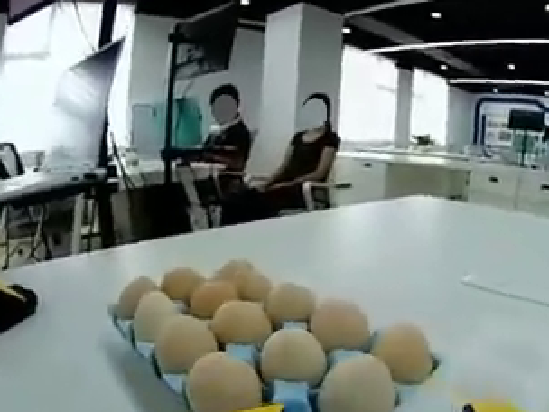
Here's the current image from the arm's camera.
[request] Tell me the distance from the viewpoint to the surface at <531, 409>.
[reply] 0.148 metres.
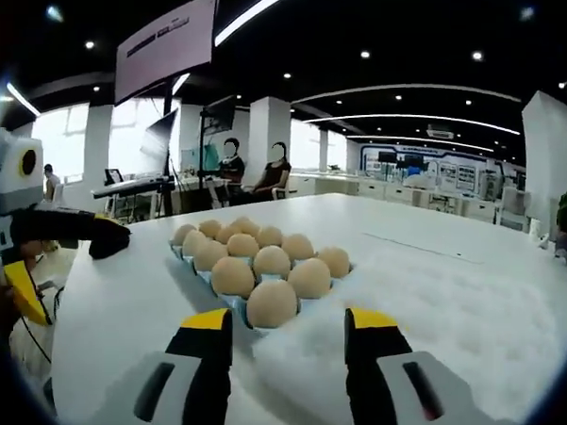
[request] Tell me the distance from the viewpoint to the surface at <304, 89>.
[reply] 3.933 metres.
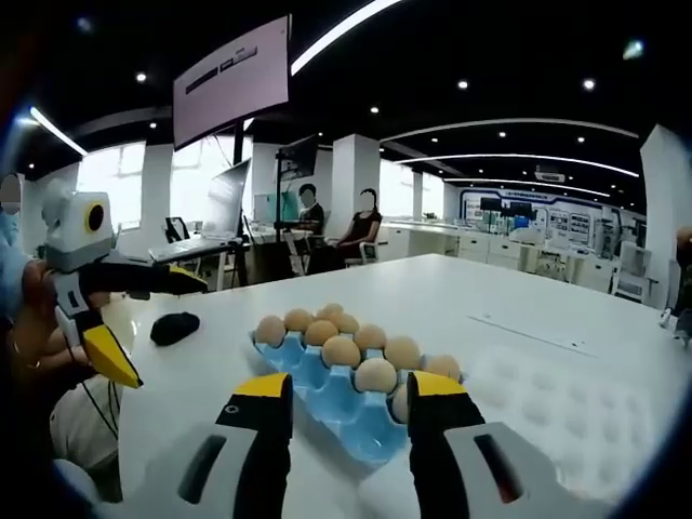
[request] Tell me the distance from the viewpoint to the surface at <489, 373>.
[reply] 0.194 metres.
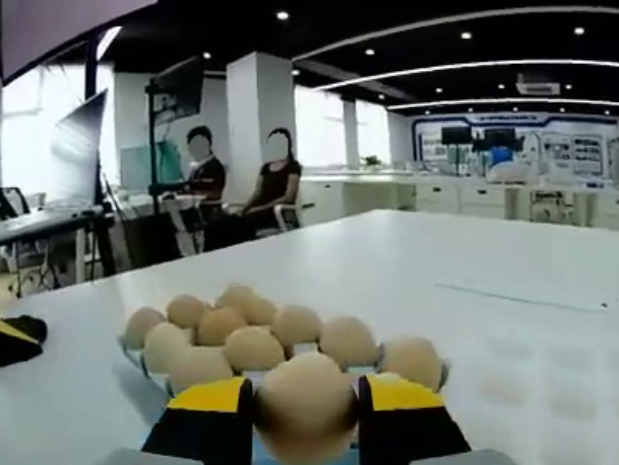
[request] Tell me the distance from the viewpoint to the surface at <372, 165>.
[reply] 6.032 metres.
